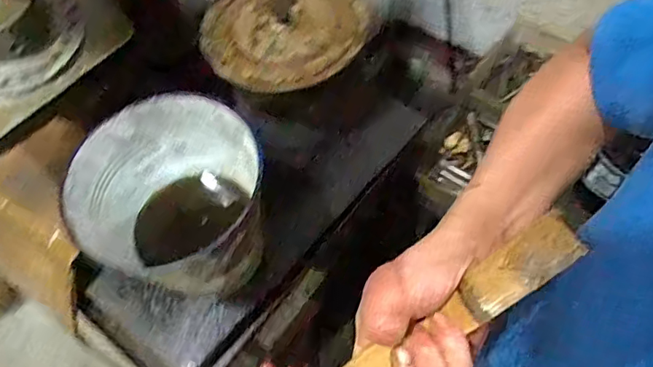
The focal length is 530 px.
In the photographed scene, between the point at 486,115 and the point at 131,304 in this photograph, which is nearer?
the point at 131,304

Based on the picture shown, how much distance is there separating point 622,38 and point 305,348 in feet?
3.808

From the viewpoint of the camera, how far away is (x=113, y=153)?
2.404ft

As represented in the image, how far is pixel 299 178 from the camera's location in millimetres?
952

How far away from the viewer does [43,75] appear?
693 millimetres

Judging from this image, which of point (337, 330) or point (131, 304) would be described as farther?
point (337, 330)

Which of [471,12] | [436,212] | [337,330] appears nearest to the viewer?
[436,212]

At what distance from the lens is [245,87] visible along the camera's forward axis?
2.564 feet

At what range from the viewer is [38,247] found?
2.660ft

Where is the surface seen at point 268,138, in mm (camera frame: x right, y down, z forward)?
(-101, -78, 915)

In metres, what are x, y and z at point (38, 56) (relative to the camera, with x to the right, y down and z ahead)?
(-0.378, -0.167, 0.693)

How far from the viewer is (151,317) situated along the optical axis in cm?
79.4

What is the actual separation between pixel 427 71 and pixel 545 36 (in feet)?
1.693

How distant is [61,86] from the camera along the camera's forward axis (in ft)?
2.294

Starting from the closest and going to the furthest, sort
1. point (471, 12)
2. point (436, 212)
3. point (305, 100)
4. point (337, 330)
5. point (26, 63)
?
point (26, 63), point (305, 100), point (436, 212), point (337, 330), point (471, 12)

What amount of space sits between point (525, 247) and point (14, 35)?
0.681 m

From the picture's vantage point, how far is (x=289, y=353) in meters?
1.335

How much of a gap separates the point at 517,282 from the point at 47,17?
2.211ft

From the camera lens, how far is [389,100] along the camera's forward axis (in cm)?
101.7

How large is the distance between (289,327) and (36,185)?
0.697m

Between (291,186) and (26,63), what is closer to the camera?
(26,63)

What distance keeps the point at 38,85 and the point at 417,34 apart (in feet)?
4.121

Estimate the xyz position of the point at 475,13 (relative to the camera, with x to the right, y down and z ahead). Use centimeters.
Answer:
(43.1, -49.2, 152.5)
